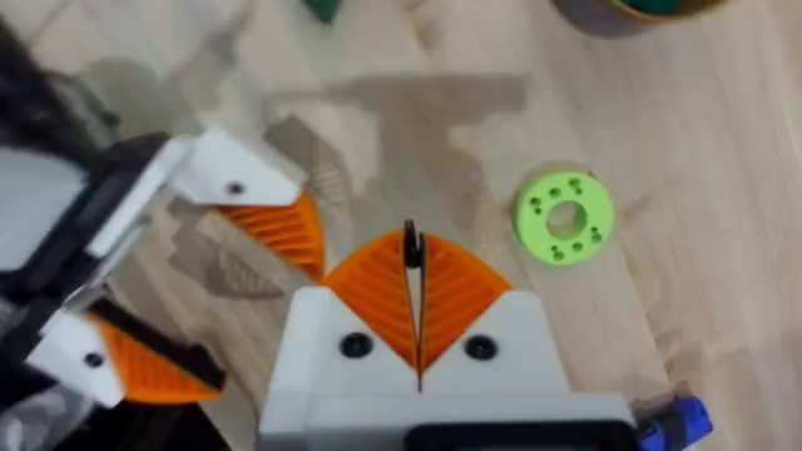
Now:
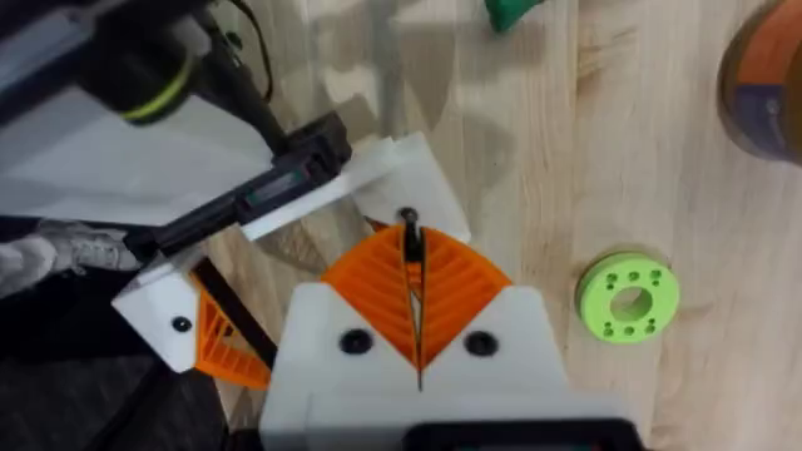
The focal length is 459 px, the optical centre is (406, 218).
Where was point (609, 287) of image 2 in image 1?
[537, 211]
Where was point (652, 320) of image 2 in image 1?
[594, 228]
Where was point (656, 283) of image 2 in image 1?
[579, 191]
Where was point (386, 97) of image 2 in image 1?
[258, 116]
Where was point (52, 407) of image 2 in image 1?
out of view
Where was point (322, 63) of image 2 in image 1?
[193, 108]
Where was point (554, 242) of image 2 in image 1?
[470, 190]
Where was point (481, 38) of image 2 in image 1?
[318, 33]
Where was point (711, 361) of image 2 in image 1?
[678, 249]
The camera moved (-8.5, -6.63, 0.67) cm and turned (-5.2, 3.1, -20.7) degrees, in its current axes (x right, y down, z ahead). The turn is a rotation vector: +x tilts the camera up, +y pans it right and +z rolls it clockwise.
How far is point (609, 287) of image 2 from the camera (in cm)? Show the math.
Match in image 1: (537, 211)
Lens distortion: small
With the camera's turn undone = (537, 211) rotated by (5.2, -3.1, 20.7) degrees = (513, 212)
Shift in x = 513 - 609 = -96 px
Pixels from centre = 513 - 406 = 107 px
Depth = (focal length · move right - pixels from centre · move ahead) / shift = (459 · (-8.5) - 107 · 0.67) / (-96) = (-3901.5 - 71.69) / (-96) = -3973.19 / (-96) = 41.4 cm
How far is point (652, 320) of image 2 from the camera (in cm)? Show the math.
Match in image 1: (594, 228)
Lens distortion: small
With the camera's turn undone = (594, 228) rotated by (5.2, -3.1, 20.7) degrees = (558, 247)
Shift in x = 558 - 652 = -94 px
Pixels from centre = 558 - 406 = 152 px
Depth = (focal length · move right - pixels from centre · move ahead) / shift = (459 · (-8.5) - 152 · 0.67) / (-94) = (-3901.5 - 101.84) / (-94) = -4003.34 / (-94) = 42.6 cm
